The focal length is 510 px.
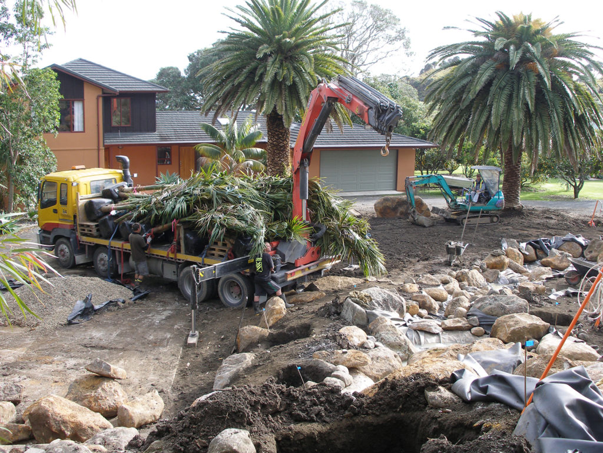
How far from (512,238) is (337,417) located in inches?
534

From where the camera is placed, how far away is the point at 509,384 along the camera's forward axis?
15.5 ft

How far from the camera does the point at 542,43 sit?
61.8 feet

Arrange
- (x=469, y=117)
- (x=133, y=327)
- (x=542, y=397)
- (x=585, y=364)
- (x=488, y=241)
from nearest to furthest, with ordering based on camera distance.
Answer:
(x=542, y=397)
(x=585, y=364)
(x=133, y=327)
(x=488, y=241)
(x=469, y=117)

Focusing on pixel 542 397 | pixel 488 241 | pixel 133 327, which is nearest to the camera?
pixel 542 397

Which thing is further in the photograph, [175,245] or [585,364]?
[175,245]

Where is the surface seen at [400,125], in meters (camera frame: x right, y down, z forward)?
(7.32, -7.41, 38.00)

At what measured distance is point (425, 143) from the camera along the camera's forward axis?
30656mm

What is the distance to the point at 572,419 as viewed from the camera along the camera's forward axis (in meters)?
3.84

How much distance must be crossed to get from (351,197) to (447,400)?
77.1 ft

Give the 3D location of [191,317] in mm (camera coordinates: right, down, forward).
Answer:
(-2156, 1774, 10109)

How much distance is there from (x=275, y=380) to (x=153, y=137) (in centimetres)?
2285

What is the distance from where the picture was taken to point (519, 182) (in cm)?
2120

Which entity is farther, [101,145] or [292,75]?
[101,145]

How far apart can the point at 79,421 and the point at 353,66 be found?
1404 cm

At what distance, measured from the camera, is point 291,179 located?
38.9ft

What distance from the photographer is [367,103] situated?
912 centimetres

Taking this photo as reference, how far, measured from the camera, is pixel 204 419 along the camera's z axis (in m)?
4.99

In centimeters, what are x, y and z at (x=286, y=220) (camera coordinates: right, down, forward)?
(-32, -13, 1111)

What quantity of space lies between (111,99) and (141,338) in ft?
67.8

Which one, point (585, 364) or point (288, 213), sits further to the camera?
point (288, 213)

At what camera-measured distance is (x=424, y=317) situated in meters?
9.16

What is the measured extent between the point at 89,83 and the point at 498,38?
18.6 meters
